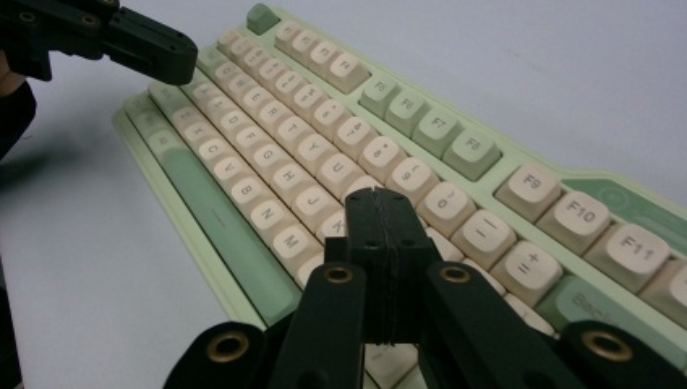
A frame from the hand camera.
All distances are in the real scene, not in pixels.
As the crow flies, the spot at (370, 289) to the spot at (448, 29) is 23.8 cm.
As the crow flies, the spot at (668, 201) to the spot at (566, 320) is 6.4 cm.
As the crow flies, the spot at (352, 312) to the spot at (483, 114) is 18.0 cm.
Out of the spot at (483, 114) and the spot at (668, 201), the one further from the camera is the spot at (483, 114).
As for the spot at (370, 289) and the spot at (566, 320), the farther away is the spot at (566, 320).
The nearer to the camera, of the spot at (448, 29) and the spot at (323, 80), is the spot at (323, 80).
